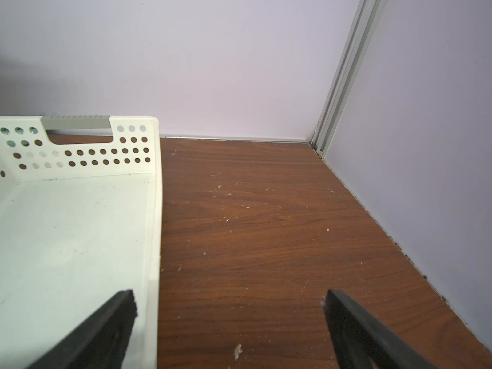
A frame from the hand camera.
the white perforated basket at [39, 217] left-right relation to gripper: Left.
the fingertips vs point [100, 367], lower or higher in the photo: Higher.
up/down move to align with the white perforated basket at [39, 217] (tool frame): Down by 0.058m.
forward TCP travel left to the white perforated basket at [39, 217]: 0.148m.
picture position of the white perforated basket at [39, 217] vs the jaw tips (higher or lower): Higher.
